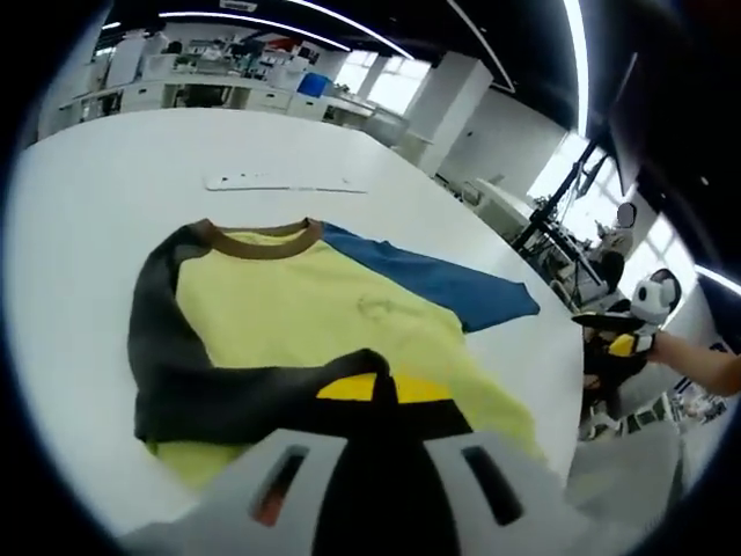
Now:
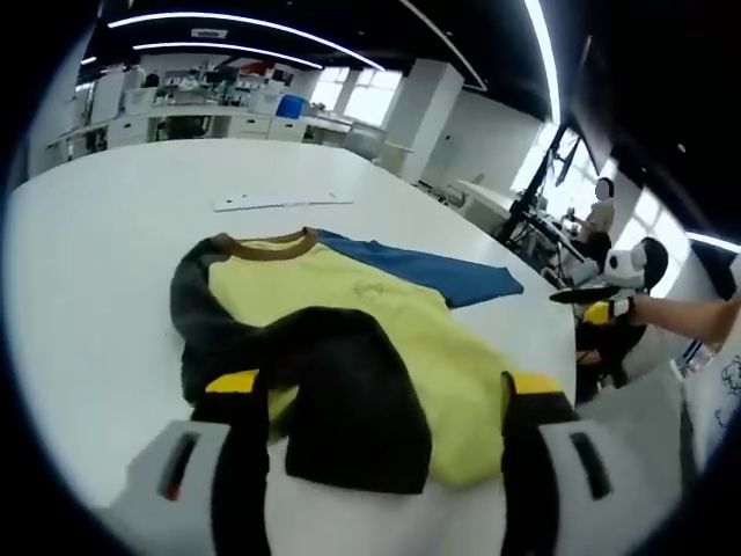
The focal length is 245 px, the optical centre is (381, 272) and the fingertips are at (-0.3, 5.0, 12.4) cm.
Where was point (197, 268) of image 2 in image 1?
[166, 265]
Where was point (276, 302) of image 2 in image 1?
[259, 317]
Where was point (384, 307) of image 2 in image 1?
[391, 331]
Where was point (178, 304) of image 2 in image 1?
[136, 318]
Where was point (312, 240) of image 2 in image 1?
[313, 235]
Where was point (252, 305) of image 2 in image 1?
[229, 318]
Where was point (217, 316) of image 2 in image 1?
[177, 339]
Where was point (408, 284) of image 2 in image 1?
[420, 301]
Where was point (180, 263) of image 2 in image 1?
[149, 256]
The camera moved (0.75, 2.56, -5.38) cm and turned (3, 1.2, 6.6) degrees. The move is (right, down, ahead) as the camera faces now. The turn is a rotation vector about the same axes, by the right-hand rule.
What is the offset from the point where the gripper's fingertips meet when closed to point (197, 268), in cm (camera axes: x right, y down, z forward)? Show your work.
Match in image 1: (166, 265)
Lens distortion: too large to triangulate
Depth by eye ≈ 19.2 cm
Right of the camera ≈ -18.3 cm
Down from the camera ≈ -0.4 cm
From the fingertips = (right, down, depth) − fingertips = (-18.3, -0.4, 19.2) − (-0.3, 5.0, 12.4) = (-18.0, -5.4, 6.8) cm
Is that point where the fingertips would close? no
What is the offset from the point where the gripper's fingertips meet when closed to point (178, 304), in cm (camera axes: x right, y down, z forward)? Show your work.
Match in image 1: (136, 318)
Lens distortion: too large to triangulate
Depth by eye ≈ 15.4 cm
Right of the camera ≈ -17.3 cm
Down from the camera ≈ 2.7 cm
From the fingertips = (right, down, depth) − fingertips = (-17.3, 2.7, 15.4) − (-0.3, 5.0, 12.4) = (-17.0, -2.3, 3.0) cm
Is that point where the fingertips would close? no
